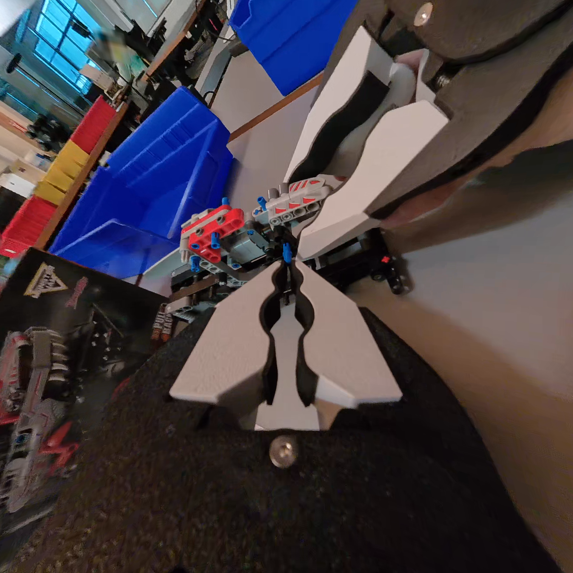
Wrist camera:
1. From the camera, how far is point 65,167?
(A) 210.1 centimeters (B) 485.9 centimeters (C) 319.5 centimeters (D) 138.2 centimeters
D
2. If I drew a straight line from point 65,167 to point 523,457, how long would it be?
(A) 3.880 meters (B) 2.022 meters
B
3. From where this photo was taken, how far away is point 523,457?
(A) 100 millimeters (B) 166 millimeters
A
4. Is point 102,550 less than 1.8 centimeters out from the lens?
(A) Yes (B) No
B
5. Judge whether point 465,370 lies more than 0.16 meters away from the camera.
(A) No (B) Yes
A
